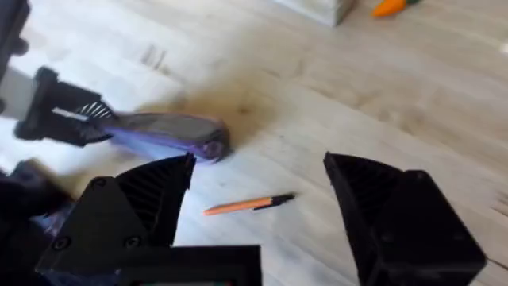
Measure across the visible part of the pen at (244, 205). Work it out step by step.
Actual size ≈ 14.7 cm
Edge pixels: (203, 213), (294, 196)
Size in pixels = sqrt((294 - 203)^2 + (213 - 196)^2) = 93 px
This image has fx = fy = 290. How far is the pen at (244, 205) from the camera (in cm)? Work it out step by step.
Depth = focal length * actual size / size in pixels = 290 * 14.7 / 93 = 45.8 cm
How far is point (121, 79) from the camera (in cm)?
56.3
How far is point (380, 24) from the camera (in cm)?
48.2
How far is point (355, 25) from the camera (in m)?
0.488
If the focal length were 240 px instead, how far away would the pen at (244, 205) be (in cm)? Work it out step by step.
Depth = focal length * actual size / size in pixels = 240 * 14.7 / 93 = 37.9 cm
